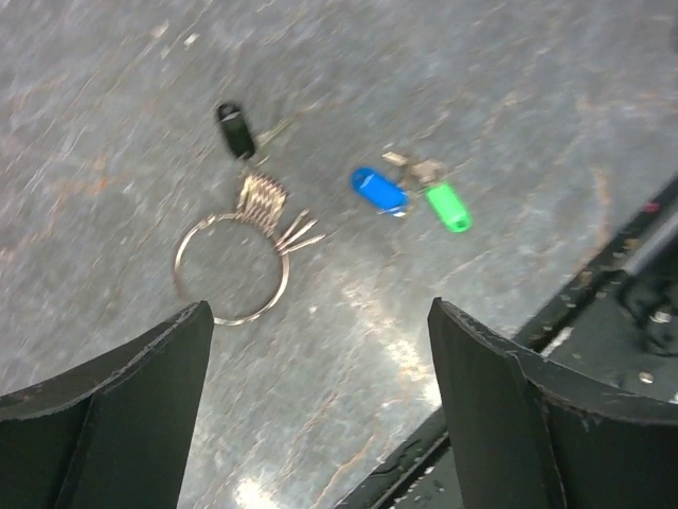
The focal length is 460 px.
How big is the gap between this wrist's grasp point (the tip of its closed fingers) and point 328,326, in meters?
0.207

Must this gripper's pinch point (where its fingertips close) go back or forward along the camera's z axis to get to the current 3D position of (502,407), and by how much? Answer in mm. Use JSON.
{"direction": "back", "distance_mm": 58}

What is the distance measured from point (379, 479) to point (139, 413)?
0.301 meters

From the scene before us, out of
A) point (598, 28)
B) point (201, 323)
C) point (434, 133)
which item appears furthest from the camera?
point (598, 28)

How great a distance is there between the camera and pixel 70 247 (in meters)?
0.321

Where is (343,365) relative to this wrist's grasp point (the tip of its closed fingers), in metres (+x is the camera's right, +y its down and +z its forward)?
(0.009, 0.066, 0.202)

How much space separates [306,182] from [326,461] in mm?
213

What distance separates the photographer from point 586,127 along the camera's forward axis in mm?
423

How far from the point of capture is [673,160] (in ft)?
1.440

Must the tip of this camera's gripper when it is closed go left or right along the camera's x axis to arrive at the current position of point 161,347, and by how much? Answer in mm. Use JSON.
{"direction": "left", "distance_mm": 35}

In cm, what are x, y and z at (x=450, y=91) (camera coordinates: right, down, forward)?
(9.6, -14.1, 39.9)

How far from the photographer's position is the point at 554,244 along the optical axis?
1.317 ft

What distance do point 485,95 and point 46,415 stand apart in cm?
41.5

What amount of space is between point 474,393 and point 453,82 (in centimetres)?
35.1

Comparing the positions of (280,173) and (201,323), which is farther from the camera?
(280,173)

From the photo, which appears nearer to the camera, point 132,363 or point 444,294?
point 132,363

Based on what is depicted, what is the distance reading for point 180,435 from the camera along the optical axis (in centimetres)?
11.7

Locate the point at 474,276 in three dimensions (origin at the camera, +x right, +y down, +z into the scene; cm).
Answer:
(11.1, 1.8, 38.2)

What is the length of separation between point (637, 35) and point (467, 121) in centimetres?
20.9

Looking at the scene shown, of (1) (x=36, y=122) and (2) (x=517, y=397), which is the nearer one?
(2) (x=517, y=397)

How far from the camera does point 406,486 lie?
351mm

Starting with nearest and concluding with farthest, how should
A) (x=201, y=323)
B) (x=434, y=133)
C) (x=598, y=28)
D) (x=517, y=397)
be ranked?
1. (x=517, y=397)
2. (x=201, y=323)
3. (x=434, y=133)
4. (x=598, y=28)

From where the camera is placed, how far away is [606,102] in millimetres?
431

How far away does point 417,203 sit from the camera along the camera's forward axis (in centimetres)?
38.0

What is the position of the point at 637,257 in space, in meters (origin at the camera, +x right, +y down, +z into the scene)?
(0.269, 0.002, 0.417)

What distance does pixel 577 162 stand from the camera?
416 millimetres

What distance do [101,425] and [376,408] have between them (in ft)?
0.978
